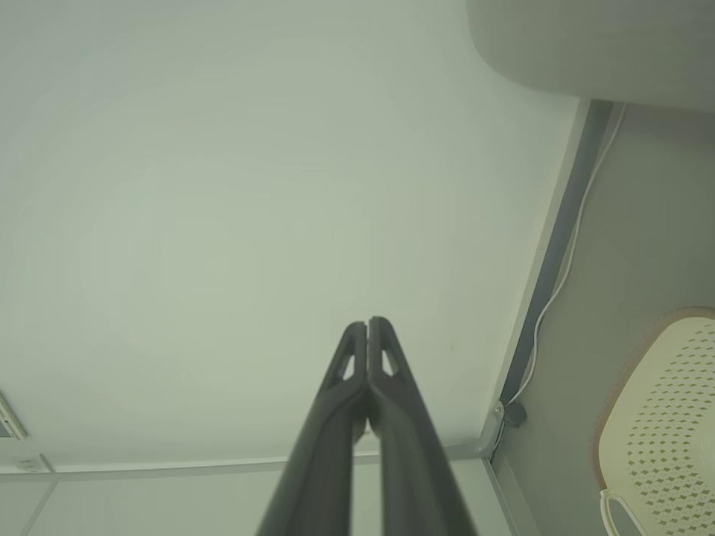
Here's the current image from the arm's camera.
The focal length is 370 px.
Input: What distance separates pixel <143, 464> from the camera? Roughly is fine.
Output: 99 centimetres.
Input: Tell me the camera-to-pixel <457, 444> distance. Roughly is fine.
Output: 109 centimetres.
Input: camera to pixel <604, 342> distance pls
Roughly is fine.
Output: 68 centimetres.
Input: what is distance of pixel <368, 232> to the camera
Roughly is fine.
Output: 75 centimetres.
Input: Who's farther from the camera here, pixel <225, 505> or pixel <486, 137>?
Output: Pixel <225, 505>.
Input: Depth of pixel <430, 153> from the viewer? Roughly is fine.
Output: 70 centimetres.
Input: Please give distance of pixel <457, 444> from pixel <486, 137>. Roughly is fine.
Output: 89 centimetres.
